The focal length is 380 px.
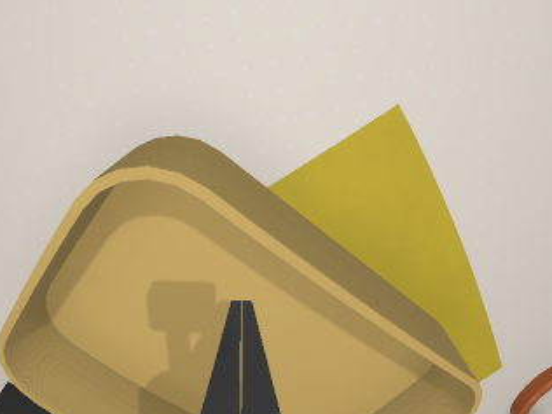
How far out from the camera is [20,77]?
191 millimetres

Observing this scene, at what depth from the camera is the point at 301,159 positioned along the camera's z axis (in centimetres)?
22.3

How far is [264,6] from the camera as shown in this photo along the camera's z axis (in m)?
0.190

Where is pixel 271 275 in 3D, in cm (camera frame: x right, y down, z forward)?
(-0.3, 4.5, 24.7)

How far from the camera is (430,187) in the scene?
23.6 centimetres

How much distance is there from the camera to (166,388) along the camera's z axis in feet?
0.927

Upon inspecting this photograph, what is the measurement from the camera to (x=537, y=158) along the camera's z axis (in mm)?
235

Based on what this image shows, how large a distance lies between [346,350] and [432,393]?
0.295 feet

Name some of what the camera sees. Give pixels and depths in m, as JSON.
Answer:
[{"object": "bin", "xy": [170, 308], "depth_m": 0.252}]

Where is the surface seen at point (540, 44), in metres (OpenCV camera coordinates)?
(0.190, -0.107, 0.205)

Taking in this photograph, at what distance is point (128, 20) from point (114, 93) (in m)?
0.044

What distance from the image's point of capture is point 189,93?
0.671 ft

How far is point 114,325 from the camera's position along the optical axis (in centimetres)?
25.6
